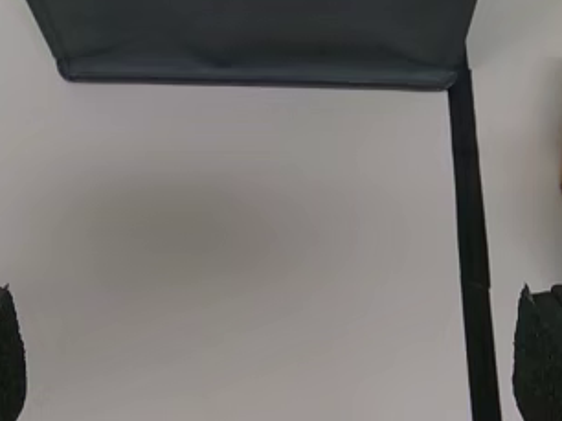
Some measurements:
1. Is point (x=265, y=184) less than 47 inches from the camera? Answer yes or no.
Yes.
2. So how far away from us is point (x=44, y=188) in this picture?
Around 20.0 inches.
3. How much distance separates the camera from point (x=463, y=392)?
Around 17.0 inches.
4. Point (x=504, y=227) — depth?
Around 19.0 inches.
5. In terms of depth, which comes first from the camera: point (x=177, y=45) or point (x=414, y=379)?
Point (x=414, y=379).
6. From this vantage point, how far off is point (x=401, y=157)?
Around 20.2 inches.
